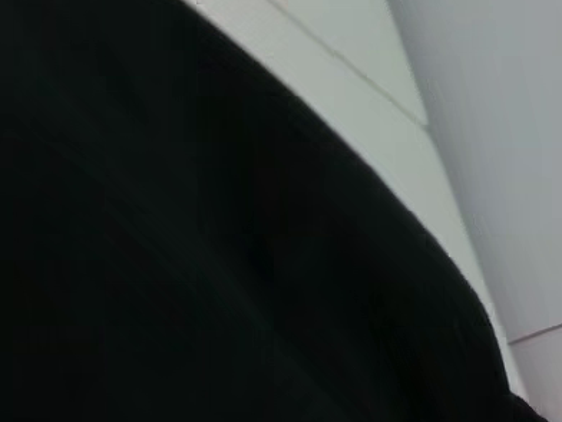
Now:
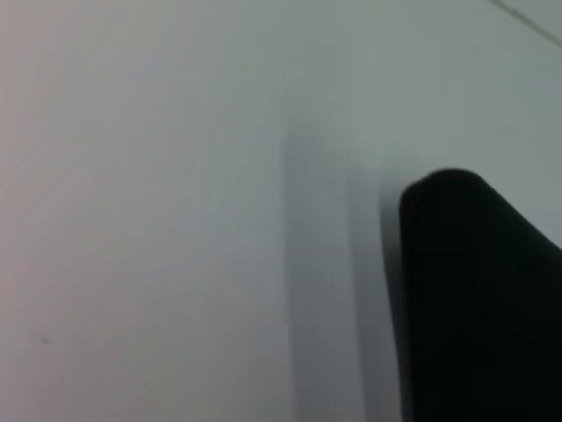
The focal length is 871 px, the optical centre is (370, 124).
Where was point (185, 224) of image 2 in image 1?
out of view
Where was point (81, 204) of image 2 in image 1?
out of view
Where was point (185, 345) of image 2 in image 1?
out of view
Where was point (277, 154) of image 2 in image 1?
out of view
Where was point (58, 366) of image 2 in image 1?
out of view
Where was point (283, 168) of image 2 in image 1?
out of view
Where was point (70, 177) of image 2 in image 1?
out of view
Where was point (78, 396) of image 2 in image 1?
out of view
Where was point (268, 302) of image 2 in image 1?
out of view
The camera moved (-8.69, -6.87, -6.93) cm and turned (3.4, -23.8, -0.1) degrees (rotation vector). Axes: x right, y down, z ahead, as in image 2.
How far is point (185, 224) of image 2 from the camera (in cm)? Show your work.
Match in image 1: out of view, so can't triangulate
Estimated depth ≈ 20.3 cm
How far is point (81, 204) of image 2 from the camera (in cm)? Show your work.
Match in image 1: out of view, so can't triangulate
Estimated depth ≈ 18.5 cm
